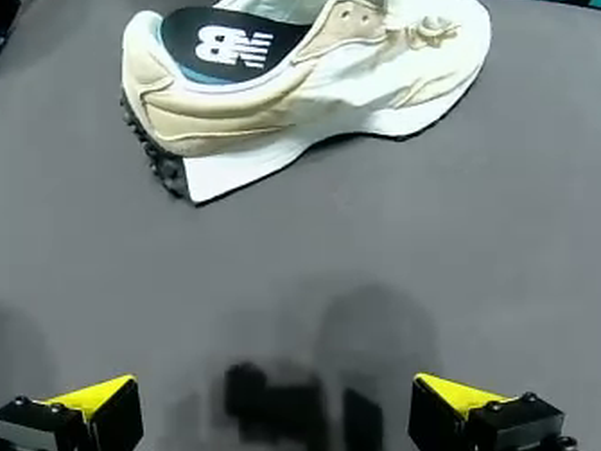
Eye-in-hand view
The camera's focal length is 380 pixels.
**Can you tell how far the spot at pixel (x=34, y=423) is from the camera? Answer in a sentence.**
The spot at pixel (x=34, y=423) has a depth from the camera of 2.2 inches.

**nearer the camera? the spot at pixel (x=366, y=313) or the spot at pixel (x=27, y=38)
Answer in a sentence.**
Out of the spot at pixel (x=366, y=313) and the spot at pixel (x=27, y=38), closest to the camera is the spot at pixel (x=366, y=313).

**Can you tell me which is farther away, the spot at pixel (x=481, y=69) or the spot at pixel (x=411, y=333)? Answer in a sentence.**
Between the spot at pixel (x=481, y=69) and the spot at pixel (x=411, y=333), the more distant from the lens is the spot at pixel (x=481, y=69).

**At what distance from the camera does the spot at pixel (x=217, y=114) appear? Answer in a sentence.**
From the look of it, the spot at pixel (x=217, y=114) is 7.5 inches from the camera.

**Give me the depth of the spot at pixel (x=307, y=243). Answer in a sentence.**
The range from the camera to the spot at pixel (x=307, y=243) is 9.4 inches.

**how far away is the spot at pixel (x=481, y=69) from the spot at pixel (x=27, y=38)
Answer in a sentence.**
The distance from the spot at pixel (x=27, y=38) to the spot at pixel (x=481, y=69) is 20.6 inches.

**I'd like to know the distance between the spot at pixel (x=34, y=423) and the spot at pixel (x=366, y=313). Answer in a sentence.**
Measured in 3D, the distance from the spot at pixel (x=34, y=423) to the spot at pixel (x=366, y=313) is 7.5 inches.

